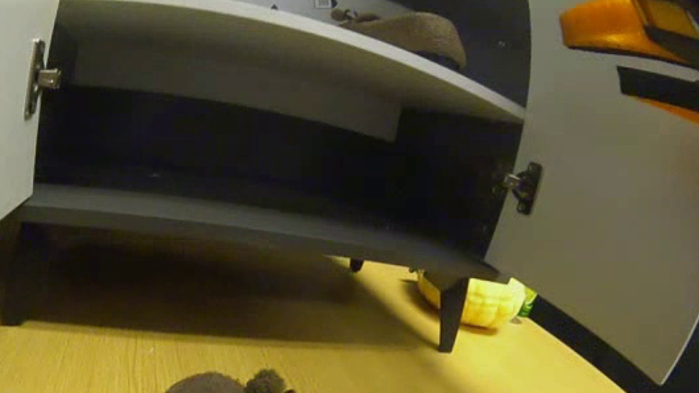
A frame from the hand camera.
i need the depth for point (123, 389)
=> 0.233 meters
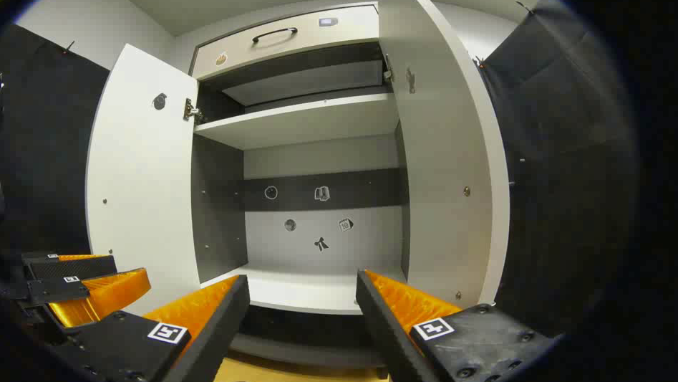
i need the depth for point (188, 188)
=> 0.446 meters
